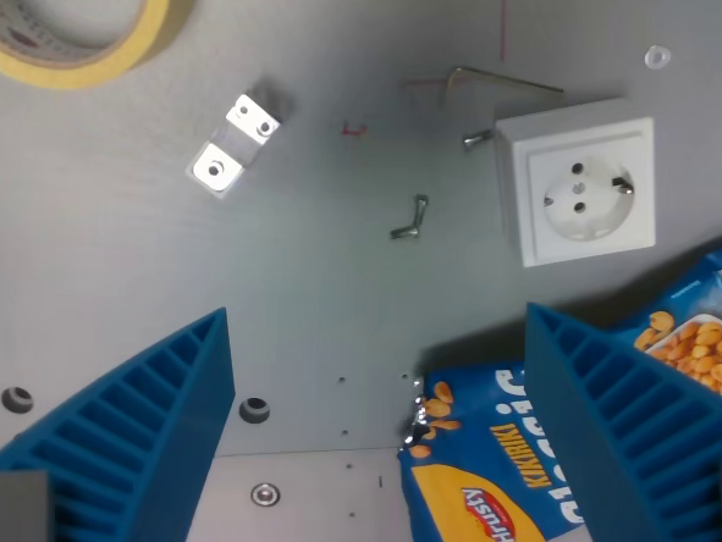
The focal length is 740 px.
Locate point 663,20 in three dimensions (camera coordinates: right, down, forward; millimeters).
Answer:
(142, -118, 347)

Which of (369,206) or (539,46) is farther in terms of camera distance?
(369,206)

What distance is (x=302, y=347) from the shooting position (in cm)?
41.7

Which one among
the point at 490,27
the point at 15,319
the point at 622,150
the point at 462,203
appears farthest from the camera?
the point at 15,319

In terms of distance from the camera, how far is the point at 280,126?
368mm

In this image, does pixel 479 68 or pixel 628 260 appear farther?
pixel 628 260

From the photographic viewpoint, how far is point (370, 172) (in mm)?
377

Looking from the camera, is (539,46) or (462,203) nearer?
(539,46)

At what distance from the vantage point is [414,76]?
0.358 meters

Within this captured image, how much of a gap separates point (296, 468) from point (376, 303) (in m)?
0.118

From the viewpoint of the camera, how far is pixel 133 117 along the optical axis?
367 mm

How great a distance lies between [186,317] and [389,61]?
0.177 meters

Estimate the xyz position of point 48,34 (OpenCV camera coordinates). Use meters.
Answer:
(-0.146, -0.111, 0.350)

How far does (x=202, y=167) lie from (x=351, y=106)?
0.078m

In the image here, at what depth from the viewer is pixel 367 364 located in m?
0.421

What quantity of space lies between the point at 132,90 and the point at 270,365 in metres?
0.165

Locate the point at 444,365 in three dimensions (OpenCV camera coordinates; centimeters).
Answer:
(4.7, 5.4, 42.0)

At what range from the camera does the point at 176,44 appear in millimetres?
353

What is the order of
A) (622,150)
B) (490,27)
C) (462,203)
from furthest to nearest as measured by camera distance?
(462,203), (490,27), (622,150)

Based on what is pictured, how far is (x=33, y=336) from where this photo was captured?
16.43 inches

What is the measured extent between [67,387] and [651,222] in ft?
1.074

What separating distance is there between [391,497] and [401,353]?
98 millimetres

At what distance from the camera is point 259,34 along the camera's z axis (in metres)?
0.351
